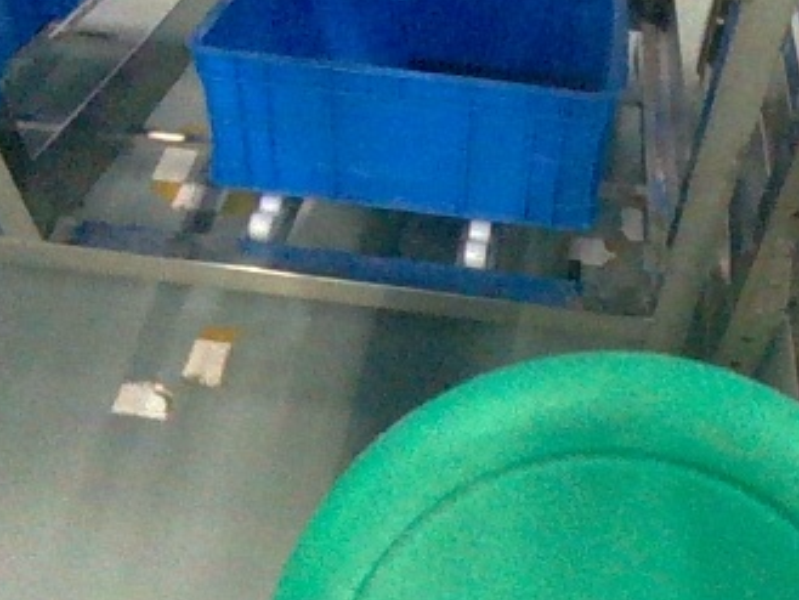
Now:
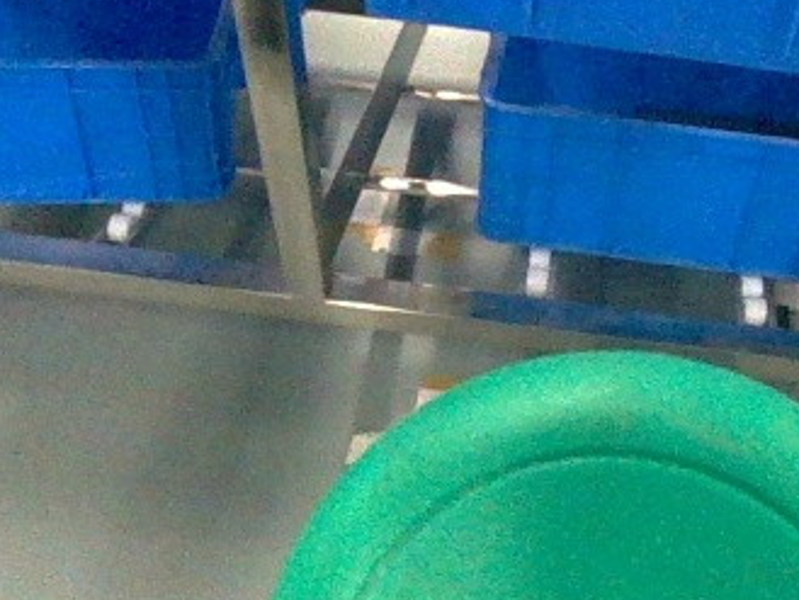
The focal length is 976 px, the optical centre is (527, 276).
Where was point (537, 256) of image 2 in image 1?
[269, 201]
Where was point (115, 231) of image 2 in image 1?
out of view
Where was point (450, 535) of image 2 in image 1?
moved
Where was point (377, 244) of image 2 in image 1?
[175, 200]
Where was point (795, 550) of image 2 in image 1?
on the gripper
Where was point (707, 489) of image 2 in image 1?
on the gripper
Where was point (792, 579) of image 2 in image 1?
on the gripper
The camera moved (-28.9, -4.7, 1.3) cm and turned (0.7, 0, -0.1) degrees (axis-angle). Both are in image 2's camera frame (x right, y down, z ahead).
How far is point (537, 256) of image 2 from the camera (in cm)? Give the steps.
In image 1: (269, 201)
Lens distortion: small
Corrected for the turn = (269, 201) rotated by (-0.7, 0, 0.1) degrees = (269, 213)
Shift in x = 269 − 537 = -268 px
Pixels from centre = 269 − 527 = -258 px
Depth = (focal length × move right − pixels from centre × move ahead) / shift = (976 × (-28.9) − (-258) × 1.3) / (-268) = (-28206.4 − (-335.4)) / (-268) = -27871 / (-268) = 104.0 cm
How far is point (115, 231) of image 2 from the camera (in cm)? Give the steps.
In image 1: out of view, so can't triangulate
Depth by eye ≈ 100.8 cm
